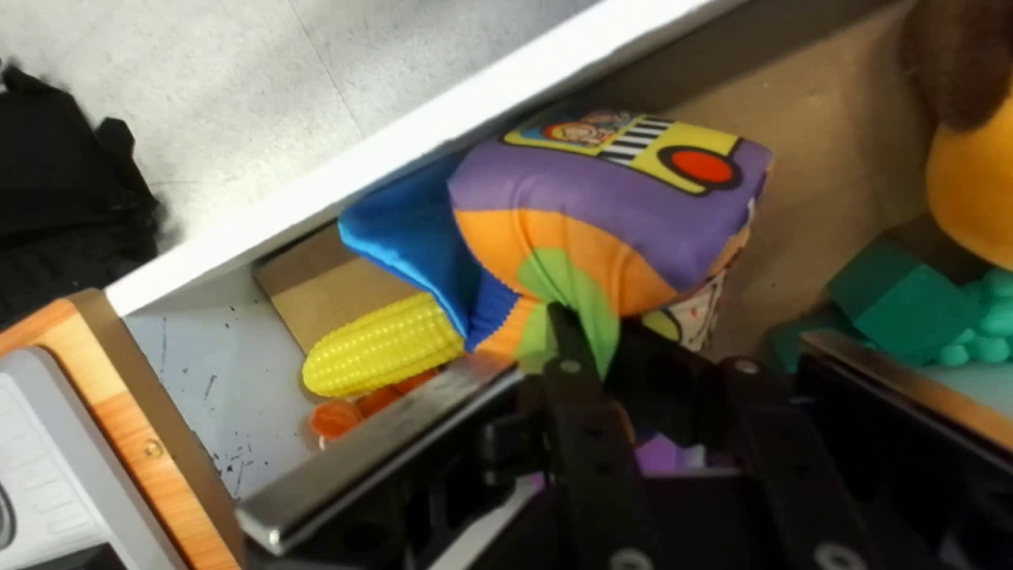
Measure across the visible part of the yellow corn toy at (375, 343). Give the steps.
True size: about 3.2 cm
Edges: (363, 315), (392, 384)
Size in the image = sqrt((392 - 363)^2 + (384 - 315)^2) = 75 px
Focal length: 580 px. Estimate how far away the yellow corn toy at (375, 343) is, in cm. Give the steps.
Distance = focal length * true size / size in the image = 580 * 3.2 / 75 = 24.7 cm
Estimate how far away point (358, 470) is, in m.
0.092
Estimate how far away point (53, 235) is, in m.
0.803
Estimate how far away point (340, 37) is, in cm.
73.1
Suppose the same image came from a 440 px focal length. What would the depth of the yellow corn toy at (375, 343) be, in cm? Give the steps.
Distance = focal length * true size / size in the image = 440 * 3.2 / 75 = 18.8 cm
